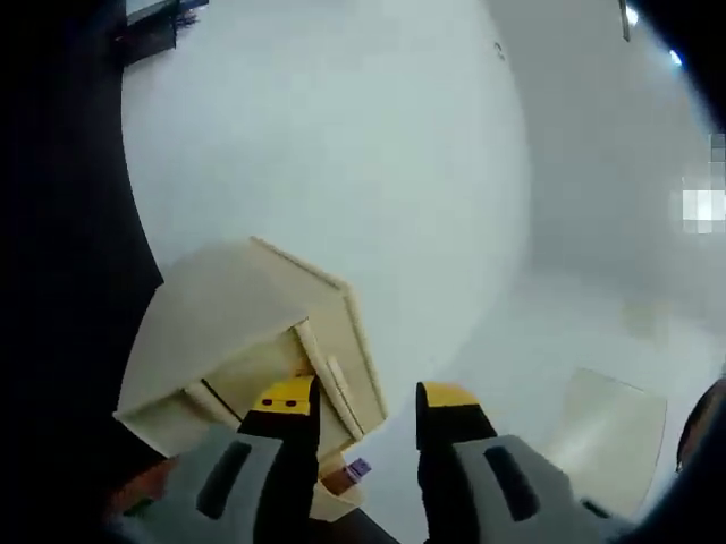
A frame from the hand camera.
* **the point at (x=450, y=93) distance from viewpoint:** 53.0cm
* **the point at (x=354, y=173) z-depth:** 40.9cm
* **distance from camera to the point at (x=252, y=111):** 26.6cm
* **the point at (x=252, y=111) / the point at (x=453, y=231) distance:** 58.7cm
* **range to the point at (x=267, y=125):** 28.9cm
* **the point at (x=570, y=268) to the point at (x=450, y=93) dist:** 141.8cm
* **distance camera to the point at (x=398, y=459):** 58.5cm
